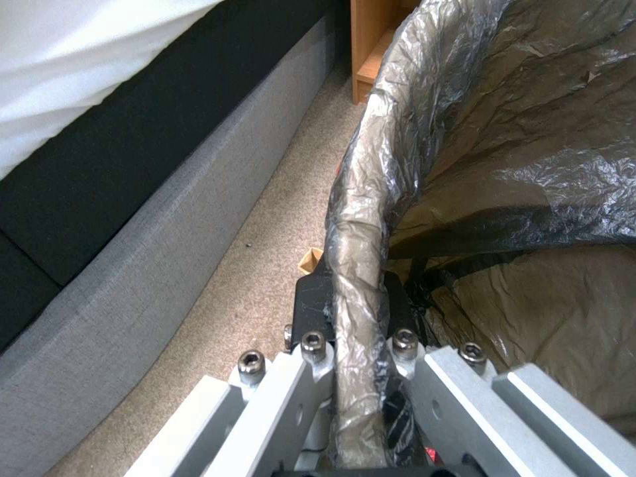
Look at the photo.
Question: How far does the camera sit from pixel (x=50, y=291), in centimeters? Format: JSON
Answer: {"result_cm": 33.3}

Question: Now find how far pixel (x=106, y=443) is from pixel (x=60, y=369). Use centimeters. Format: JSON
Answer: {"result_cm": 11.7}

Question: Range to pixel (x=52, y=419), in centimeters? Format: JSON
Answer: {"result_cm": 36.2}

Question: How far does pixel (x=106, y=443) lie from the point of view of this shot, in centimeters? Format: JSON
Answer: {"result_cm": 41.8}

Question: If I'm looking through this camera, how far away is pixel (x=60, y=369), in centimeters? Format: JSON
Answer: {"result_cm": 34.9}

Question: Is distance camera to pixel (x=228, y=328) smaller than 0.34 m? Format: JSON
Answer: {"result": false}

